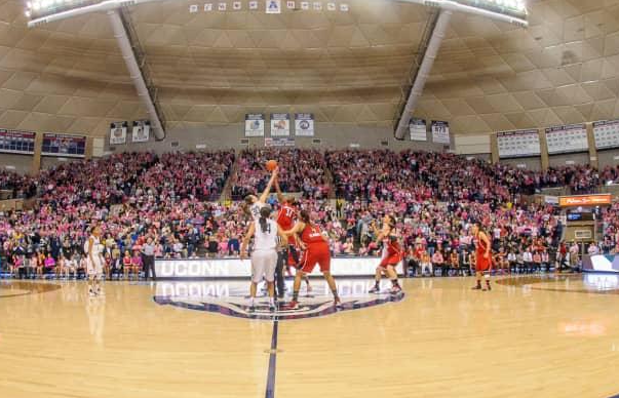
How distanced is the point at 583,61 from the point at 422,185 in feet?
42.8

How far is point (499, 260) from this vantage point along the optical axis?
22446 millimetres

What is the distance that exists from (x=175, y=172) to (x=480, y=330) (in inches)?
1110

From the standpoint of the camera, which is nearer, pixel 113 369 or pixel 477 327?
pixel 113 369

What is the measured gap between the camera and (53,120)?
33193 mm

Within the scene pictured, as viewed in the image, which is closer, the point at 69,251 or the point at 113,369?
the point at 113,369

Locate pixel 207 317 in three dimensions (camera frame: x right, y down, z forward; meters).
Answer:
(-1.57, 1.83, 6.92)

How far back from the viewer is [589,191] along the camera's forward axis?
3302cm

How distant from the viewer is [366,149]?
3563 cm

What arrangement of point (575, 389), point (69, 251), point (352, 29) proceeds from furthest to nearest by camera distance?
point (352, 29) > point (69, 251) > point (575, 389)

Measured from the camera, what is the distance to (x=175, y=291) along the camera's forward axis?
38.9ft

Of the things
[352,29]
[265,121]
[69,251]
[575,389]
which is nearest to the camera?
[575,389]

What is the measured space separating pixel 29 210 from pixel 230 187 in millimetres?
14361

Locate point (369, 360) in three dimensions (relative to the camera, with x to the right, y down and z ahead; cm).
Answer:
(53, 146, 416)

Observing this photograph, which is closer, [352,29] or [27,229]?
[27,229]

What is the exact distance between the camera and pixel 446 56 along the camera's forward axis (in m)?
31.8

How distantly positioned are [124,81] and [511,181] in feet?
93.9

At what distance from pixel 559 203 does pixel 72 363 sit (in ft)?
115

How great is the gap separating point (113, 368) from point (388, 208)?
22938 millimetres

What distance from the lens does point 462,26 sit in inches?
1157

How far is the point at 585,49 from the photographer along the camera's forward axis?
3108cm

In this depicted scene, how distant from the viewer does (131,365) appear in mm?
3895

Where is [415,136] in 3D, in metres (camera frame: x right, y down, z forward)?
(8.00, -4.70, 36.24)
